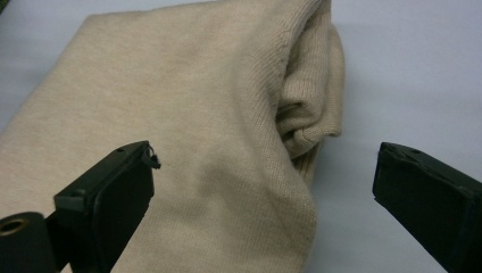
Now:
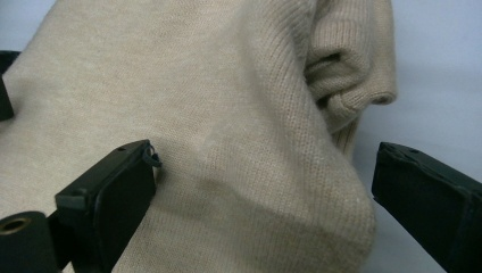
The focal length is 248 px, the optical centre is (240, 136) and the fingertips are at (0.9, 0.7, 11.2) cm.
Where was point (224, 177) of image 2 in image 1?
[216, 187]
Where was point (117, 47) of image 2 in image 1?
[131, 78]
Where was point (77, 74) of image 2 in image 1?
[97, 99]
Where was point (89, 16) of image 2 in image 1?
[107, 50]
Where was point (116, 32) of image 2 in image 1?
[130, 66]
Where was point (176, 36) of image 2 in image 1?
[180, 73]
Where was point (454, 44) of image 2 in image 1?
[394, 88]
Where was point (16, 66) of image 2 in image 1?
[42, 89]
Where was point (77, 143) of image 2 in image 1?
[97, 157]
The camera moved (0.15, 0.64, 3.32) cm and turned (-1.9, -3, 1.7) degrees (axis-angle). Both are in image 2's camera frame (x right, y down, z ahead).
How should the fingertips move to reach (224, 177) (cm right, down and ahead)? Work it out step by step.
Match in image 1: (216, 187)
Lens distortion: small
Corrected for the turn = (216, 187) rotated by (1.9, 3, -1.7) degrees = (231, 179)
Disparity in x = 231 - 224 = 7 px, too small to triangulate
Estimated depth: about 8.6 cm
Right of the camera = (x - centre x) * depth / focal length = (224 - 240) * 8.6 / 248 = -0.6 cm
Down from the camera = (y - centre y) * depth / focal length = (177 - 136) * 8.6 / 248 = 1.4 cm
Offset = (right, down, depth) - fingertips = (-0.6, 1.4, 8.6) - (0.9, 0.7, 11.2) = (-1.5, 0.7, -2.6) cm
Is that point where the fingertips would close? maybe
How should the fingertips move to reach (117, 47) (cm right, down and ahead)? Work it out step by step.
Match in image 1: (131, 78)
Lens distortion: small
Corrected for the turn = (131, 78) rotated by (1.9, 3, -1.7) degrees = (144, 74)
Disparity in x = 144 - 117 = 27 px
Pixels from centre = 144 - 240 = -96 px
Depth = (focal length * move right - pixels from centre * move ahead) / disparity = (248 * 0.15 - (-96) * 3.32) / 27 = (37.2 - (-318.72)) / 27 = 355.92 / 27 = 13.2 cm
Right of the camera = (x - centre x) * depth / focal length = (117 - 240) * 13.2 / 248 = -6.5 cm
Down from the camera = (y - centre y) * depth / focal length = (47 - 136) * 13.2 / 248 = -4.7 cm
Offset = (right, down, depth) - fingertips = (-6.5, -4.7, 13.2) - (0.9, 0.7, 11.2) = (-7.4, -5.4, 2.0) cm
Is that point where the fingertips would close? no
